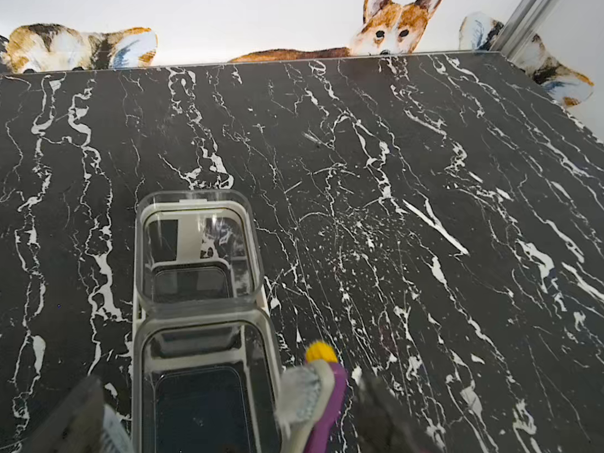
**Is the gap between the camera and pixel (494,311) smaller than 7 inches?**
No

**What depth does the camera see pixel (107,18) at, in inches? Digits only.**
16.8

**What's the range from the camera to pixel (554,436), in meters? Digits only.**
0.350

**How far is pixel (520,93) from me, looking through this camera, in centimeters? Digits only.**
65.1

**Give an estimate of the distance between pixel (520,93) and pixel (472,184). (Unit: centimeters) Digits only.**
26.0

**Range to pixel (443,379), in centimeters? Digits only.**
34.7

